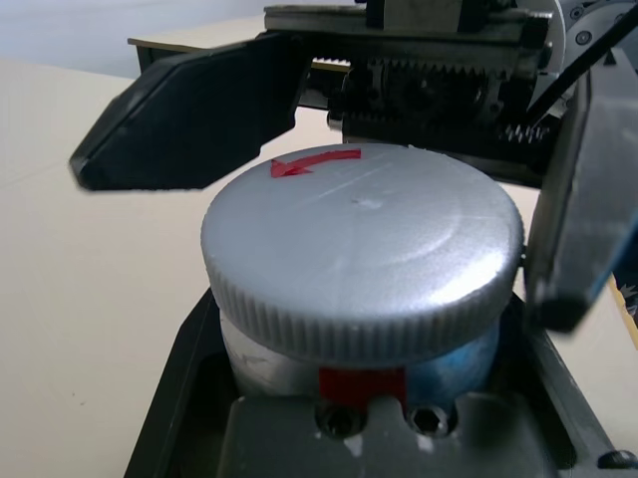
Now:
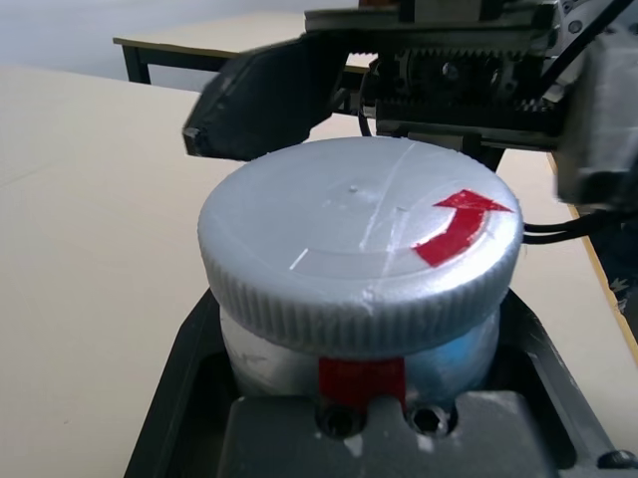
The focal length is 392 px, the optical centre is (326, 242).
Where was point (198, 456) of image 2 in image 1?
on the gripper
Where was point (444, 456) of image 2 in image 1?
on the gripper
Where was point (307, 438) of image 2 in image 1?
on the gripper
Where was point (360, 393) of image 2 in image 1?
on the gripper
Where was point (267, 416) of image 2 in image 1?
on the gripper
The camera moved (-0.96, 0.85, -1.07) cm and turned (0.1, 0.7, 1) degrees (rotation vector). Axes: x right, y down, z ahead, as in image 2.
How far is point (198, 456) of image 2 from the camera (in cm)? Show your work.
Match in image 1: it moves with the camera, so can't triangulate
Estimated depth ~ 7.0 cm
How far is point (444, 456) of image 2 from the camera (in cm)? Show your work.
Match in image 1: it moves with the camera, so can't triangulate
Estimated depth ~ 5.4 cm
